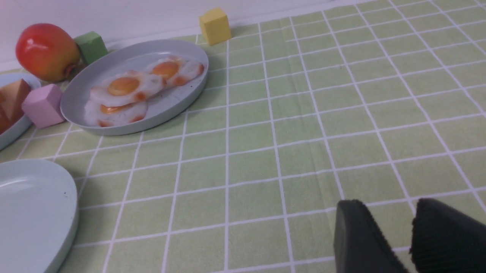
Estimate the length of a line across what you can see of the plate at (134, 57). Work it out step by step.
Actual size ≈ 18.5 cm
Edge pixels: (63, 115), (208, 60)
Size in the image = √((208 − 63)² + (115 − 60)²) = 155 px
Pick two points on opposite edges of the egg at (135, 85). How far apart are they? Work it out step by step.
Actual size ≈ 8.7 cm
Edge pixels: (89, 95), (163, 80)
Size in the image = √((163 − 89)² + (95 − 80)²) = 76 px
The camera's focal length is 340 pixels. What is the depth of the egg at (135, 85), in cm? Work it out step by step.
Distance = focal length × actual size / size in the image = 340 × 8.7 / 76 = 38.9 cm
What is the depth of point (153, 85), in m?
0.42
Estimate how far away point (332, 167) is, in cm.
29.9
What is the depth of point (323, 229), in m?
0.26
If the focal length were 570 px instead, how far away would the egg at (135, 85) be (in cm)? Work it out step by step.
Distance = focal length × actual size / size in the image = 570 × 8.7 / 76 = 65.2 cm
